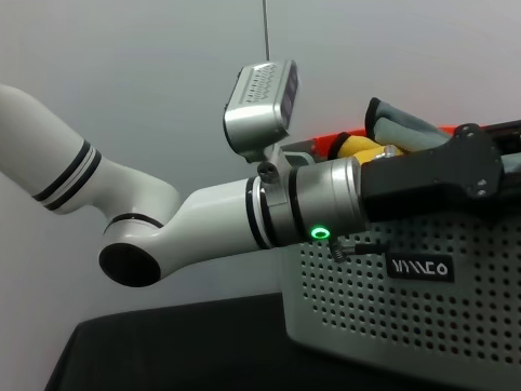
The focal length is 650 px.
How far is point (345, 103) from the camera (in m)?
0.777
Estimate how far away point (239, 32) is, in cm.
74.3
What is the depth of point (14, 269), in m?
0.740
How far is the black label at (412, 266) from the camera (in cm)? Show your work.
Actual span ≈ 5.4 cm
Opposite edges: (387, 265), (453, 269)
Span in pixels = √((453 − 387)² + (269 − 265)²) = 66 px
Depth = focal length × actual span ÷ span in pixels = 650 × 5.4 ÷ 66 = 53.2 cm
